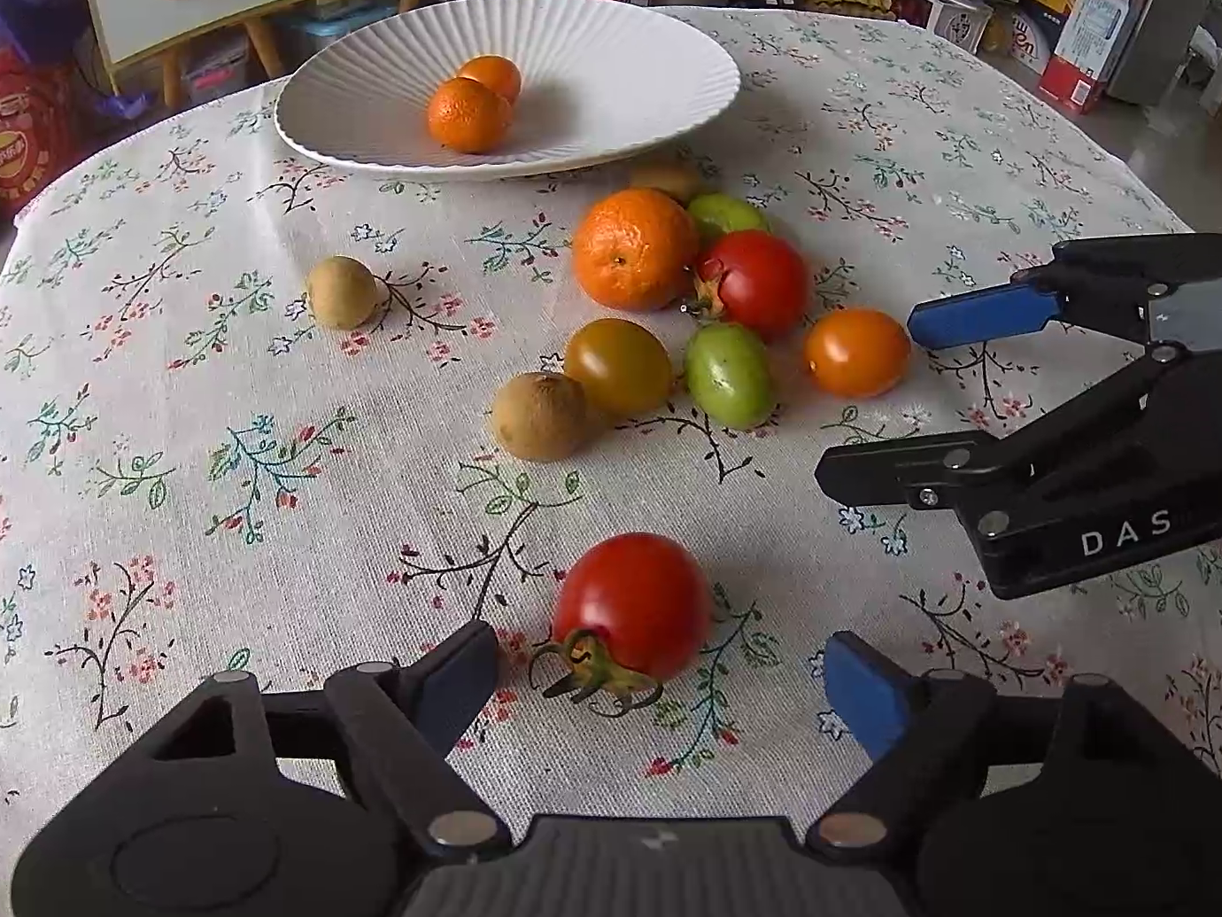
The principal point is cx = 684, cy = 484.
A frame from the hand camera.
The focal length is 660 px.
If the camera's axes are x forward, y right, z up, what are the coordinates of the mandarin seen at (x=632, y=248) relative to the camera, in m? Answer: (0.195, -0.008, 0.073)
